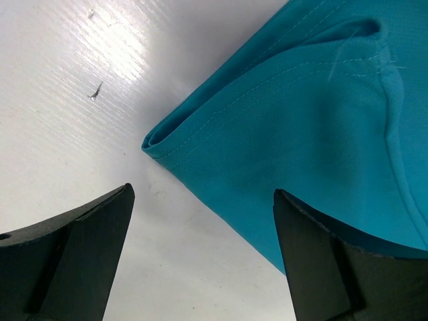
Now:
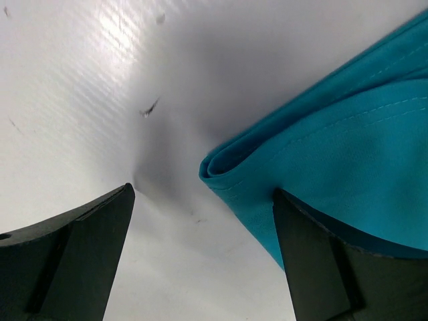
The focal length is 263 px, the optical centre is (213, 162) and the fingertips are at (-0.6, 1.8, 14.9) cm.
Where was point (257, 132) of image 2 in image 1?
[188, 105]
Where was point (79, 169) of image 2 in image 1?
[44, 154]
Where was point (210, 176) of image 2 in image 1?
[148, 147]
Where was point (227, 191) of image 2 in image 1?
[166, 159]
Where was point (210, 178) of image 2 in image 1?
[147, 148]
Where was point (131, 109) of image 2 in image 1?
[80, 94]
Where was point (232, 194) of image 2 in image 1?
[173, 163]
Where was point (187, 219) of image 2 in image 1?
[147, 191]
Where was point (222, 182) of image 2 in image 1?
[157, 151]
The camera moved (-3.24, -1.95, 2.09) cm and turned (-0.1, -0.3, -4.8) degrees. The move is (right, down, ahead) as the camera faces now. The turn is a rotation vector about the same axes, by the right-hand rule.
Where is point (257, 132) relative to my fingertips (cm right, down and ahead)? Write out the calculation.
Match in image 1: (188, 105)
Lens distortion: small
With the camera's turn undone = (188, 105) rotated by (0.1, 0.3, 4.8) degrees = (194, 103)
Shift in x = 194 - 257 = -63 px
Pixels from centre = 194 - 213 = -19 px
Depth = (focal length * move right - pixels from centre * move ahead) / shift = (263 * (-3.24) - (-19) * 2.09) / (-63) = (-852.12 - (-39.71)) / (-63) = -812.41 / (-63) = 12.9 cm
Right of the camera = (x - centre x) * depth / focal length = (257 - 213) * 12.9 / 263 = 2.2 cm
Down from the camera = (y - centre y) * depth / focal length = (132 - 162) * 12.9 / 263 = -1.5 cm
From the fingertips = (right, down, depth) - fingertips = (2.2, -1.5, 12.9) - (-0.6, 1.8, 14.9) = (2.8, -3.3, -2.0) cm
Between the fingers? no
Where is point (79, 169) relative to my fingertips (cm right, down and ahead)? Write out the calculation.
Match in image 1: (44, 154)
Lens distortion: small
With the camera's turn undone = (44, 154) rotated by (0.1, 0.3, 4.8) degrees = (47, 140)
Shift in x = 47 - 79 = -32 px
Pixels from centre = 47 - 213 = -166 px
Depth = (focal length * move right - pixels from centre * move ahead) / shift = (263 * (-3.24) - (-166) * 2.09) / (-32) = (-852.12 - (-346.94)) / (-32) = -505.18 / (-32) = 15.8 cm
Right of the camera = (x - centre x) * depth / focal length = (79 - 213) * 15.8 / 263 = -8.1 cm
Down from the camera = (y - centre y) * depth / focal length = (169 - 162) * 15.8 / 263 = 0.4 cm
From the fingertips = (right, down, depth) - fingertips = (-8.1, 0.4, 15.8) - (-0.6, 1.8, 14.9) = (-7.5, -1.4, 0.9) cm
Between the fingers? no
